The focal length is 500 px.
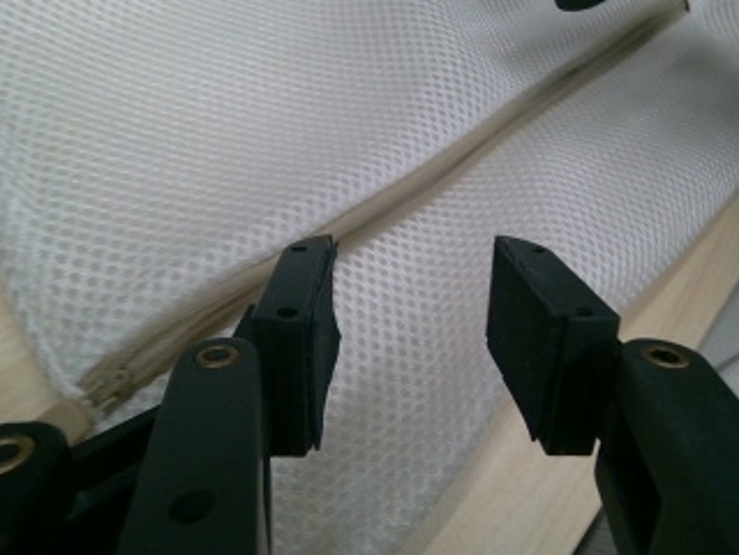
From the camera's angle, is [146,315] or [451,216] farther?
[451,216]

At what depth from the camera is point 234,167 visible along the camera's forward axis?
0.158m

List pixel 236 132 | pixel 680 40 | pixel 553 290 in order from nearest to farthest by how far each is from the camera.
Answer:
pixel 553 290 < pixel 236 132 < pixel 680 40

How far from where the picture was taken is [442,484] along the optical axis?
13.2cm

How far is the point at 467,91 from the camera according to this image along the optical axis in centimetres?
19.7

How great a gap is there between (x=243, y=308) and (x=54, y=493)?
8.8 centimetres

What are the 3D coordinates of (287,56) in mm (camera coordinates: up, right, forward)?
(82, -30, 185)

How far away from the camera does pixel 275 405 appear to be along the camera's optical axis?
8.1 cm

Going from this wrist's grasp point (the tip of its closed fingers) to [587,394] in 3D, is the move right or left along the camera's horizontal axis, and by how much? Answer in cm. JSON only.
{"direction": "right", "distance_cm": 2.2}

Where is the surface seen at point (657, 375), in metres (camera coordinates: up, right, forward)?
(-0.014, 0.040, 0.068)

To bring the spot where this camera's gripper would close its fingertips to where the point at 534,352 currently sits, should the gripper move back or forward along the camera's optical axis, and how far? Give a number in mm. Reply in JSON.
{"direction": "back", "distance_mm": 28}

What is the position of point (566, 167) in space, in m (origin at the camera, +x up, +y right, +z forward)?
(0.044, 0.080, 0.199)

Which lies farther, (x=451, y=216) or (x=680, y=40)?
(x=680, y=40)

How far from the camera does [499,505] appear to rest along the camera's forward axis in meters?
0.135

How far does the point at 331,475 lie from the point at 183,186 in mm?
93

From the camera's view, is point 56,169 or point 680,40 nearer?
point 56,169

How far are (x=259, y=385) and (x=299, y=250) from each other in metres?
0.039

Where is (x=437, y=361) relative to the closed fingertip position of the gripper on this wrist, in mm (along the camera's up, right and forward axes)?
(-18, 7, 36)

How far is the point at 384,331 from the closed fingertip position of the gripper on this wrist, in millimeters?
41

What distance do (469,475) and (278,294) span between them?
0.085 metres

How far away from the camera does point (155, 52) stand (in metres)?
0.169

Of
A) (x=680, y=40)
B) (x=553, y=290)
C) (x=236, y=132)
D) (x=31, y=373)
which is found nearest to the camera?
(x=553, y=290)

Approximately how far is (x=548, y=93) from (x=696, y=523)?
0.203m

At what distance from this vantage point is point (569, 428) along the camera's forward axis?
81 millimetres

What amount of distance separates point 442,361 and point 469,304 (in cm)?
2.4

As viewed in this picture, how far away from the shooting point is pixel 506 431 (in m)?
0.146

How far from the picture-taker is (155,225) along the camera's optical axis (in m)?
0.142
